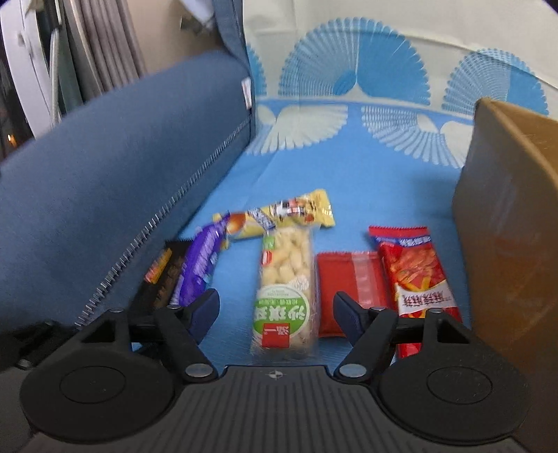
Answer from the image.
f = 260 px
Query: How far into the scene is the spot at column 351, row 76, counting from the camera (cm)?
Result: That's 38.9 cm.
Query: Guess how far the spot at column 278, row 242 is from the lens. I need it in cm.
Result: About 21.4 cm.
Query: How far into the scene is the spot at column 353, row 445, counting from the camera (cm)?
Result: It's 3.4 cm away.
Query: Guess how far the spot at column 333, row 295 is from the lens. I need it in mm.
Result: I'd say 192 mm.
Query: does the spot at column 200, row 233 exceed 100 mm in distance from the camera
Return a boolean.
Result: true
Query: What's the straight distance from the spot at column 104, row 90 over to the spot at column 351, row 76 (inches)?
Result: It comes to 25.1 in.
